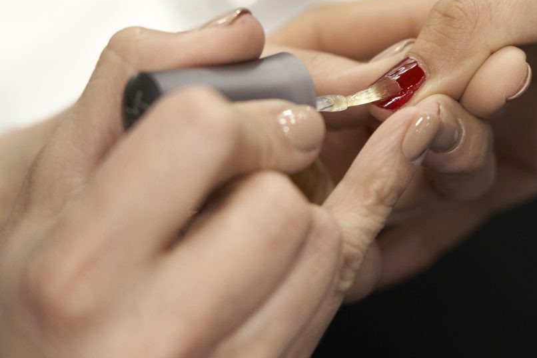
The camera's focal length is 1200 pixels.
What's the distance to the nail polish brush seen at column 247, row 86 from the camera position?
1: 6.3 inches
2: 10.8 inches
2
